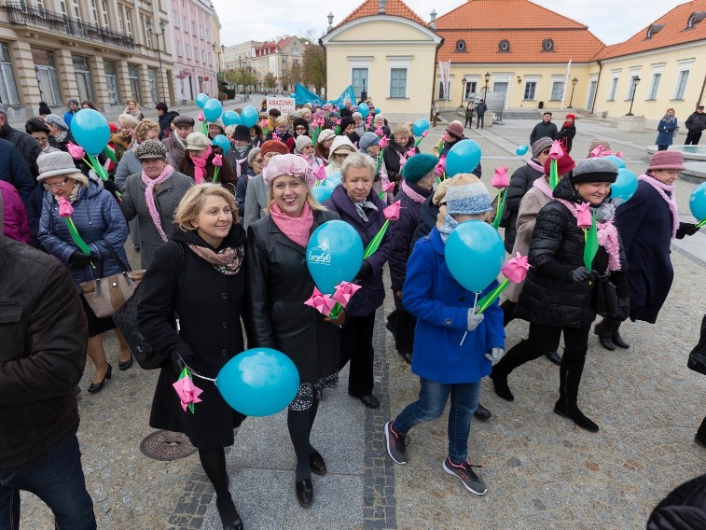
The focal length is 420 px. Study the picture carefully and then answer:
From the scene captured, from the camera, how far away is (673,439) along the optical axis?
3274 mm

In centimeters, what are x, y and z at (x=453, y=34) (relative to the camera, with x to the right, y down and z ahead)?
(964, -2209, 4102)

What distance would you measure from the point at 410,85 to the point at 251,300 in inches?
1178

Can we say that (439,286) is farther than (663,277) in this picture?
No

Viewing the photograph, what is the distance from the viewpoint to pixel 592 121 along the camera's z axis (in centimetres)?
3503

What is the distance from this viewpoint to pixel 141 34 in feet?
119

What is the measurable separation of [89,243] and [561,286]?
12.1ft

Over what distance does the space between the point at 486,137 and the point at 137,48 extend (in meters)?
30.4

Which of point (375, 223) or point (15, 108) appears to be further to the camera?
point (15, 108)

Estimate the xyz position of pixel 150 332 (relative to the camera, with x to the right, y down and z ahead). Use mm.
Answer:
(-985, 329, 2027)

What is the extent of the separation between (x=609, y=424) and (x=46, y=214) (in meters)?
4.80

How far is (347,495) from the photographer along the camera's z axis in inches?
106

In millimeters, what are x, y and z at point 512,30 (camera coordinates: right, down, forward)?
(15075, -22230, 40639)

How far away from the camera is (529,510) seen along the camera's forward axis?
265cm

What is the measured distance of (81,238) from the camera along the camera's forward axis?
3398 mm

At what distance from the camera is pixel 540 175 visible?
188 inches

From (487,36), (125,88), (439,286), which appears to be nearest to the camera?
(439,286)

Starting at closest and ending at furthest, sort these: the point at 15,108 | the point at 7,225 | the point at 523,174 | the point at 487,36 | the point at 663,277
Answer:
the point at 7,225 → the point at 663,277 → the point at 523,174 → the point at 15,108 → the point at 487,36

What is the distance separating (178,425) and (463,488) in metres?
1.85

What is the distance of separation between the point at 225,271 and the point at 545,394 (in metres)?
3.03

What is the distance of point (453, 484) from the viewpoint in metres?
2.82

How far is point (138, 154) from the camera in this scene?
3644 millimetres
